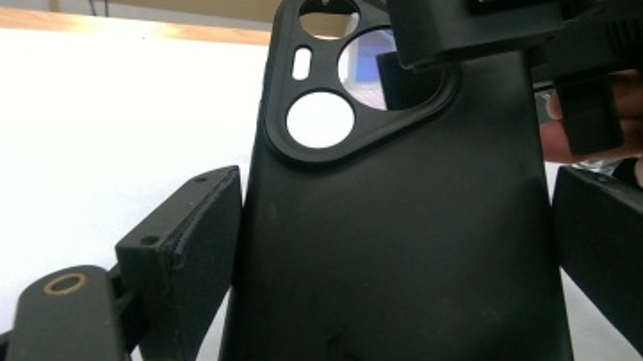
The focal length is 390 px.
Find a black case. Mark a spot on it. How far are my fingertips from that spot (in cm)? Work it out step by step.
Where the fingertips would meet: at (390, 190), depth ≈ 11.2 cm
Black case: at (396, 301), depth ≈ 7.9 cm
Ahead = object depth − fingertip depth = 7.9 − 11.2 = -3.3 cm
Right of the fingertips ≈ -0.2 cm
Down from the fingertips ≈ 2.2 cm
Distance = √(ahead² + right² + down²) = √((-3.3)² + (-0.2)² + 2.2²) = 4.0 cm
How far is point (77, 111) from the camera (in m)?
0.246
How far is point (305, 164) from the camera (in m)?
0.088
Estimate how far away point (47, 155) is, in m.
0.210
